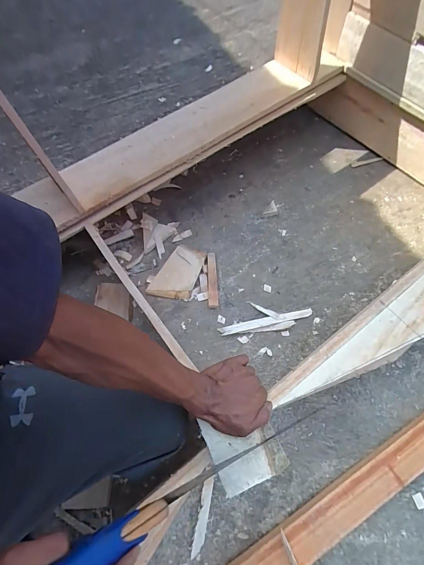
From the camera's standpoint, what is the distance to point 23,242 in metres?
0.23

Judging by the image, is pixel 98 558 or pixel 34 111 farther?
pixel 34 111

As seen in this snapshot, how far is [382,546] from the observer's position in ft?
1.70

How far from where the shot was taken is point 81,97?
98.4cm

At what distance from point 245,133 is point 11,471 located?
80.1 centimetres

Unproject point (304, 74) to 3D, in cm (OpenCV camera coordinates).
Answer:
(24.9, -55.9, 78.9)

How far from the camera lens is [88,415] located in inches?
16.69

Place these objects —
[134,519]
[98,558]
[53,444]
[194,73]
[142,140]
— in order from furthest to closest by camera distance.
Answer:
[194,73] > [142,140] > [53,444] > [134,519] > [98,558]

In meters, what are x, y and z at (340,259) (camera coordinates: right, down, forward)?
(0.333, -0.060, 0.760)

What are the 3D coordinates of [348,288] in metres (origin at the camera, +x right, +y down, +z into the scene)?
(0.336, 0.014, 0.721)

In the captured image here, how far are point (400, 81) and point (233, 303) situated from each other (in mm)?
704

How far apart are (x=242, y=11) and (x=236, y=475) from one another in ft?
5.48

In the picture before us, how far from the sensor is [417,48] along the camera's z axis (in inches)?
26.53

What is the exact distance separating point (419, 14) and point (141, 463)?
105.5 cm

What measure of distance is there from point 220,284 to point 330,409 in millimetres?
367

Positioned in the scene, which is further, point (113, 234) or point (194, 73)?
point (194, 73)

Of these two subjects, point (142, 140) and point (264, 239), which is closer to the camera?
point (142, 140)

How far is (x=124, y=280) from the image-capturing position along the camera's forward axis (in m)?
0.58

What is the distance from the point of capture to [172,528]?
0.55 metres

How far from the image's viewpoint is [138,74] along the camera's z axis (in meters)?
1.06

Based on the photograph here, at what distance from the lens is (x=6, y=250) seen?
0.712ft

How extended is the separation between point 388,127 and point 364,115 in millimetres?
78

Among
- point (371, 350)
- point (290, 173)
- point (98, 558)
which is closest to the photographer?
point (98, 558)
